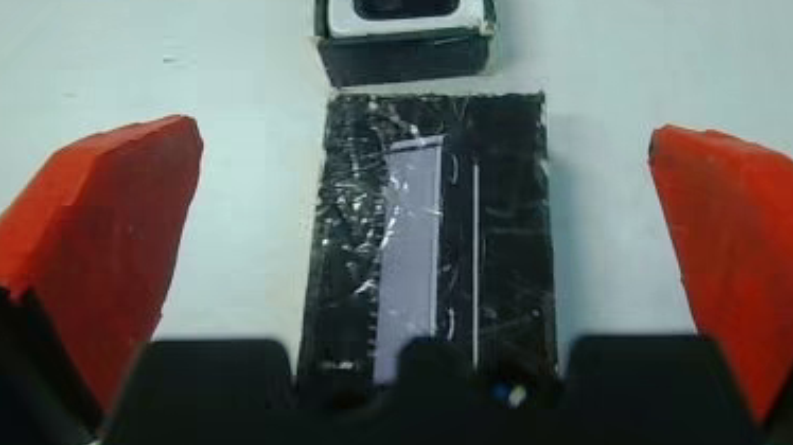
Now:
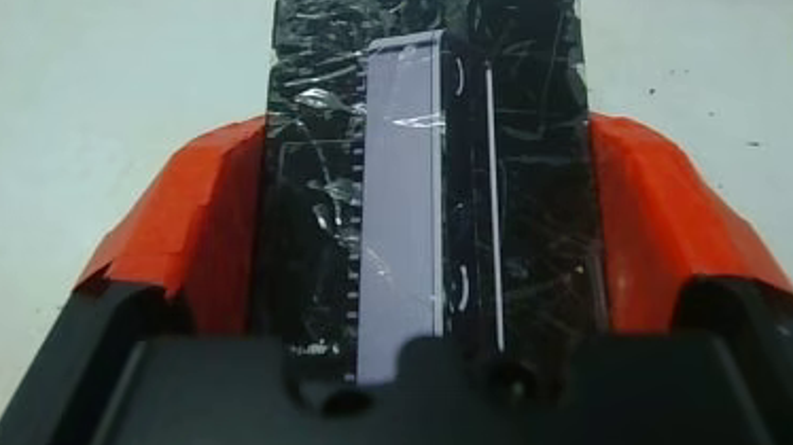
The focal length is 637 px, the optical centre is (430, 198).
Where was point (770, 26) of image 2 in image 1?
out of view
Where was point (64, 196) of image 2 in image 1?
out of view
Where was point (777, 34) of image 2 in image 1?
out of view
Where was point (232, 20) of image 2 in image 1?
out of view
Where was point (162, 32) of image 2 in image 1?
out of view
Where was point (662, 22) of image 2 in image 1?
out of view
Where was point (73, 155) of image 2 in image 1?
out of view
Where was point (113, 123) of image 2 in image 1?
out of view
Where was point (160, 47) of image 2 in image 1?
out of view
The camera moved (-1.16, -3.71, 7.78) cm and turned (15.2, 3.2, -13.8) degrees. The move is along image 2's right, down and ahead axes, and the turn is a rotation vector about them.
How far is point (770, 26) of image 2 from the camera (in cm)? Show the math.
Same point in image 1: out of view, so can't triangulate
Depth ≈ 21.7 cm
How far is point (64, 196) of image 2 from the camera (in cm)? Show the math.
Same point in image 1: out of view, so can't triangulate
Depth ≈ 13.7 cm
